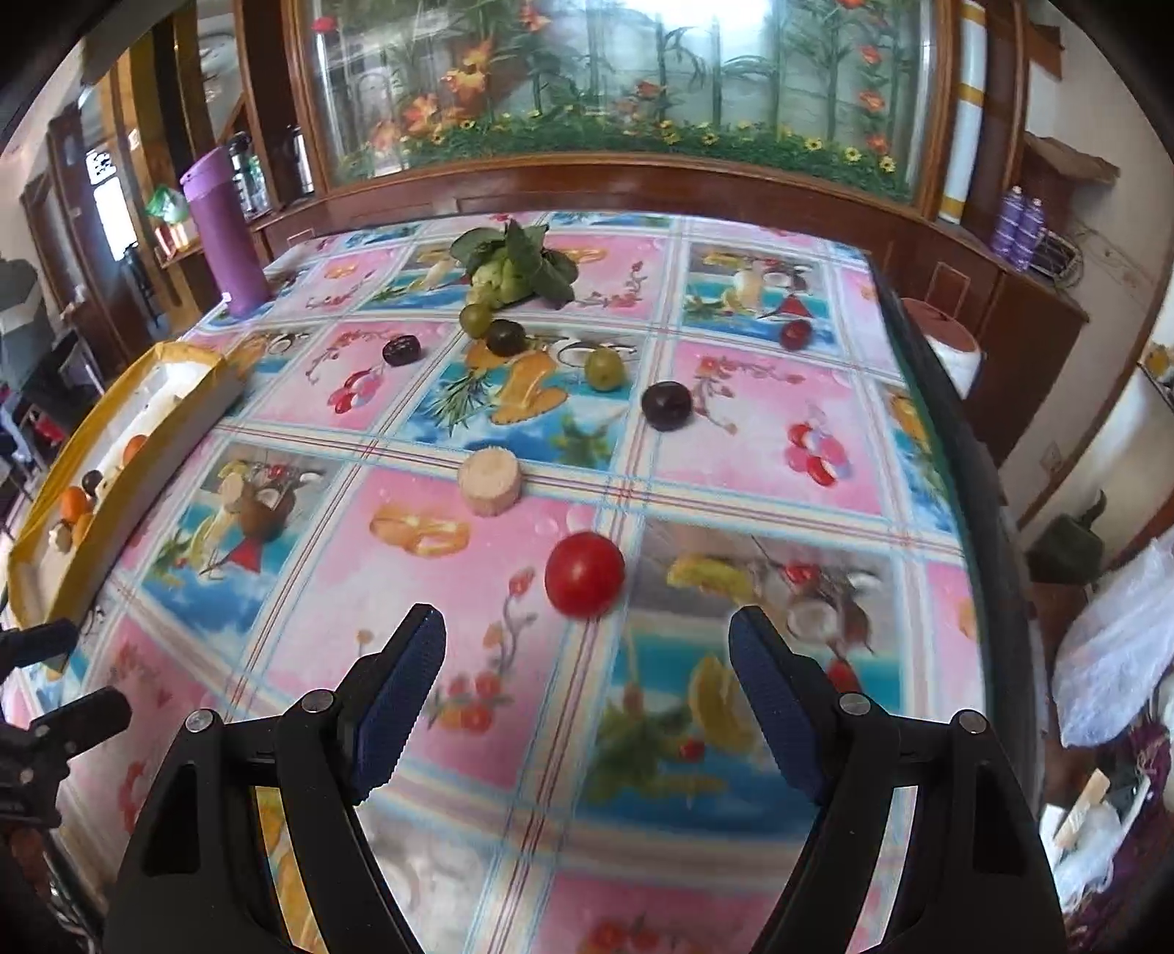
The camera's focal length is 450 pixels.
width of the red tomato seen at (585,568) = 0.03 m
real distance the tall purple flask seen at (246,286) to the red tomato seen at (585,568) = 0.55 m
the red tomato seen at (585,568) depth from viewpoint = 0.16 m
